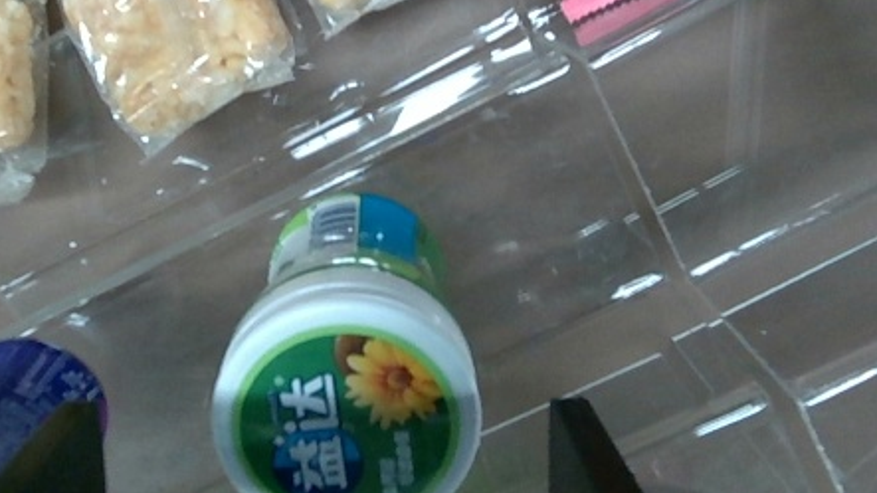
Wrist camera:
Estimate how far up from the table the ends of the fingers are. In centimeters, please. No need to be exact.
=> I'd estimate 17 centimetres.
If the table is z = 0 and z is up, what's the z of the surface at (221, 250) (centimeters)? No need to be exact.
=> Its height is 0 centimetres.
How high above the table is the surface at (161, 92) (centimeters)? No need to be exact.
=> It's 5 centimetres up.
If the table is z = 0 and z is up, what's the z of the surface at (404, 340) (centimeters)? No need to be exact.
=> Its height is 17 centimetres.
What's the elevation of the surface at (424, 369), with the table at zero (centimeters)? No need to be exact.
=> It's 17 centimetres up.
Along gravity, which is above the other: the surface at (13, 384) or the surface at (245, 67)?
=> It's the surface at (13, 384).
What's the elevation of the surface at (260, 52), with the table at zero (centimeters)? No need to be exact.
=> It's 6 centimetres up.
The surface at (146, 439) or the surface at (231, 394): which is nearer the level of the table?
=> The surface at (146, 439) is lower.
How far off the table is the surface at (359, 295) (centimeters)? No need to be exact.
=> Its height is 16 centimetres.
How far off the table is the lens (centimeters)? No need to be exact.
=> It's 31 centimetres up.
